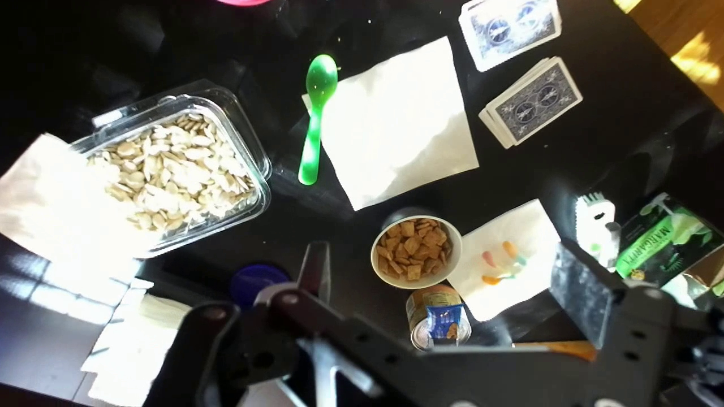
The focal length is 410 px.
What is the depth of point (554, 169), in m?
0.520
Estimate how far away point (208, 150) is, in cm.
43.7
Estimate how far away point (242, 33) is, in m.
0.420
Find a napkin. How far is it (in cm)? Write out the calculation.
Location: (396, 130)
Edge pixels: (325, 150), (462, 101)
Apparent size = sqrt((462 - 325)**2 + (150 - 101)**2) = 145 px
True size ~ 16.7 cm
Distance = focal length * true size / apparent size = 410 * 16.7 / 145 = 47.2 cm
